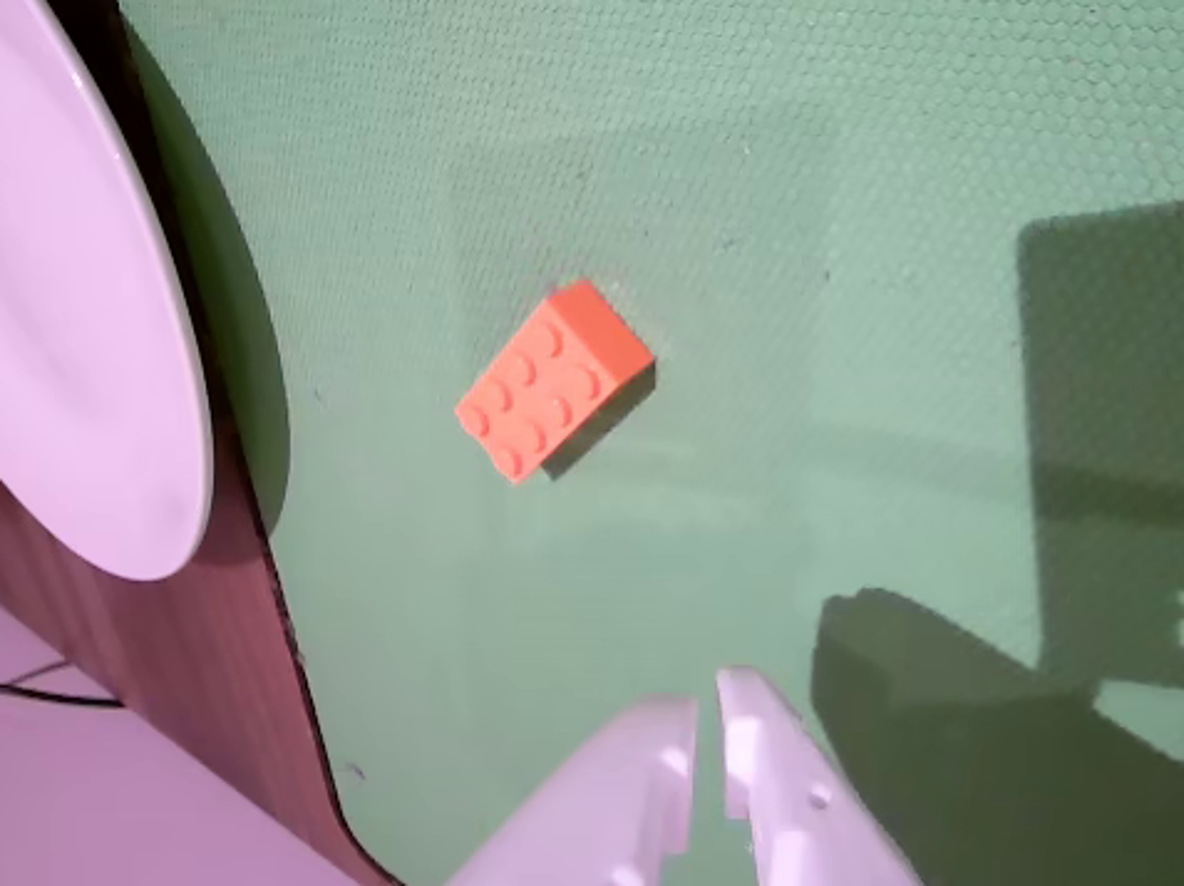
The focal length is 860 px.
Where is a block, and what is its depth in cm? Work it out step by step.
Pixel: (577, 353)
Edge pixels: (511, 341), (583, 420)
Size in pixels = √((583 - 511)² + (420 - 341)²) = 107 px
Actual size ≈ 1.7 cm
Distance from the camera = focal length · actual size / size in pixels = 860 · 1.7 / 107 = 13.7 cm
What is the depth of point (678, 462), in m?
0.14
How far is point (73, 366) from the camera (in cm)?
25.9
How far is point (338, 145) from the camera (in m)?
0.16
